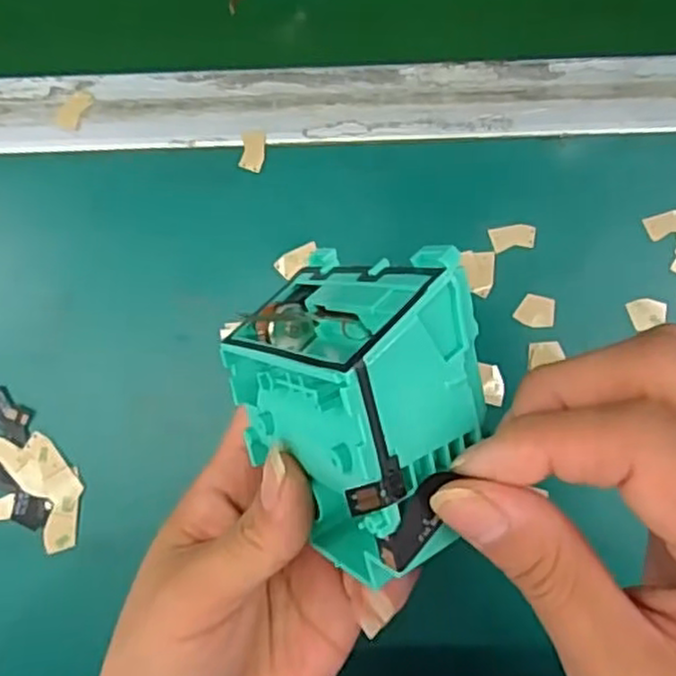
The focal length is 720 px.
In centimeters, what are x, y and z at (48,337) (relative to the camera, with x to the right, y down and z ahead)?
(-13.5, -0.2, 34.8)

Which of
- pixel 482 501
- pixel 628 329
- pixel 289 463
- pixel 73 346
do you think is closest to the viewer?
pixel 482 501

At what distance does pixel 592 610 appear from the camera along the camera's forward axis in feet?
0.518

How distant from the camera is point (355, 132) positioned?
1.101ft

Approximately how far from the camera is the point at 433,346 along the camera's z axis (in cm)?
16.6

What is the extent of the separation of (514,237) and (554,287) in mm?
29

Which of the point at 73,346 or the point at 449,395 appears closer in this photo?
the point at 449,395

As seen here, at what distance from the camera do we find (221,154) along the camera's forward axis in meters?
0.341

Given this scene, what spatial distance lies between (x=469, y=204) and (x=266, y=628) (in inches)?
7.76

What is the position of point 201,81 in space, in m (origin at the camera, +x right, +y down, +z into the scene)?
(-0.065, -0.125, 0.344)

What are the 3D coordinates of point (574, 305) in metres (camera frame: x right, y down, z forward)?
(0.108, -0.015, 0.320)

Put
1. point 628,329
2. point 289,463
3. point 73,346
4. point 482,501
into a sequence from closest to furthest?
point 482,501 → point 289,463 → point 628,329 → point 73,346

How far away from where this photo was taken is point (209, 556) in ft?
0.694

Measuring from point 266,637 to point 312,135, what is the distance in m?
0.216

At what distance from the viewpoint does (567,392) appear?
16.4 centimetres

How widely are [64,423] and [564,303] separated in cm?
23.7

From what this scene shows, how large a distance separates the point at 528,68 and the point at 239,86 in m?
0.139

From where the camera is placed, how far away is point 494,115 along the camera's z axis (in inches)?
12.87

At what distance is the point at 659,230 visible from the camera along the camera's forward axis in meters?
0.315

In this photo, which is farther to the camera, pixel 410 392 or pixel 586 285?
pixel 586 285

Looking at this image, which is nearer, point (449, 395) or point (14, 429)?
point (449, 395)

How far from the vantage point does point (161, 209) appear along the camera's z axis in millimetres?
344
